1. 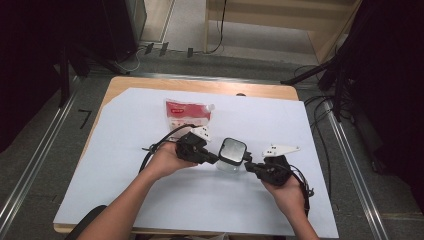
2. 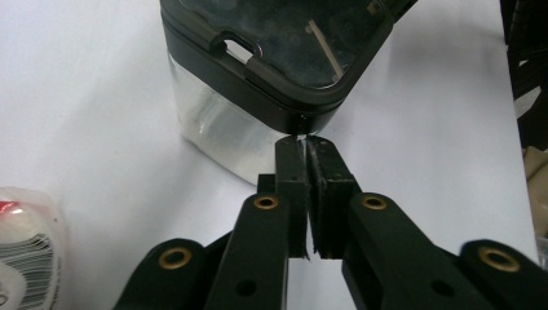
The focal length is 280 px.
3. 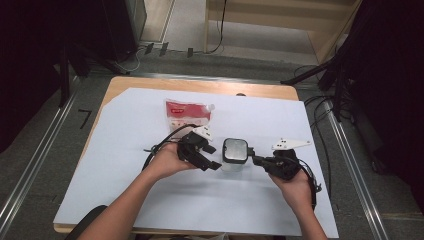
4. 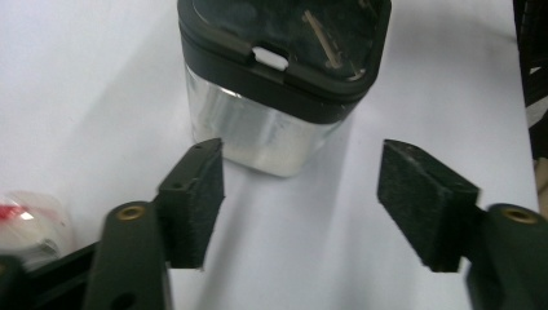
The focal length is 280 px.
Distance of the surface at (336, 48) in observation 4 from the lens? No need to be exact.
0.10 meters, roughly.
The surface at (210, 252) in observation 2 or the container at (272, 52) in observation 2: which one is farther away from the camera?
The container at (272, 52) in observation 2, by depth.
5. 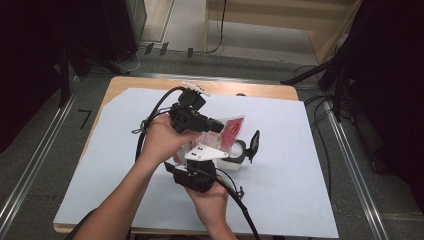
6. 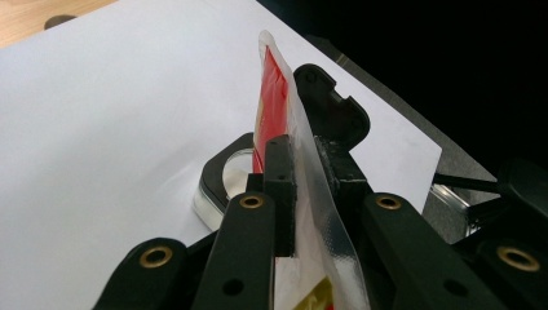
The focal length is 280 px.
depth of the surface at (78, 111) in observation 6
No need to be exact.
The camera is 0.29 meters from the surface at (78, 111) in observation 6.
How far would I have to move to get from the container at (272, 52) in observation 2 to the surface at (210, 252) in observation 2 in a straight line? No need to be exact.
Estimated: 0.07 meters.
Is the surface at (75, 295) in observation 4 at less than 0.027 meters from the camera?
no
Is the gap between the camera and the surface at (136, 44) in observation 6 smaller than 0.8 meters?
yes
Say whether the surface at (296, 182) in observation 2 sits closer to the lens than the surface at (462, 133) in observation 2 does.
yes
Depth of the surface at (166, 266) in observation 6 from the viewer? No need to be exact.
Maybe 0.06 meters.
